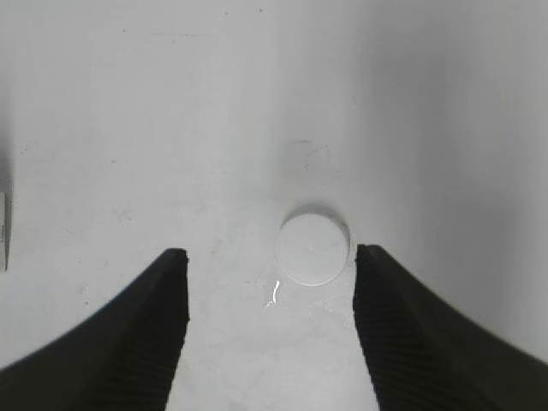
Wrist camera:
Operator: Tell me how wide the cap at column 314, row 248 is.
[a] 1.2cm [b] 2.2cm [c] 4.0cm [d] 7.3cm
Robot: [c] 4.0cm
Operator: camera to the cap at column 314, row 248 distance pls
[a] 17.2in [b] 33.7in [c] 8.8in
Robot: [c] 8.8in
